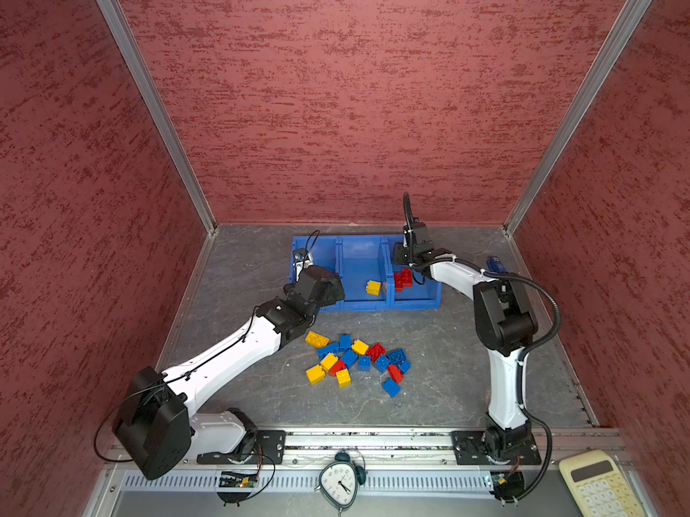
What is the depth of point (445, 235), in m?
1.21
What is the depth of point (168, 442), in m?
0.41
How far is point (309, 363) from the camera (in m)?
0.90
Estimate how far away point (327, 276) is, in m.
0.63
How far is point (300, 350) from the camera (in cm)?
92.0
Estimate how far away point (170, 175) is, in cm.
100.4
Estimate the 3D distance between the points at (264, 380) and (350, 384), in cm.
23.8
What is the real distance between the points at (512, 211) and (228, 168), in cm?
105.9
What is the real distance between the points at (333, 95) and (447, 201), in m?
0.57
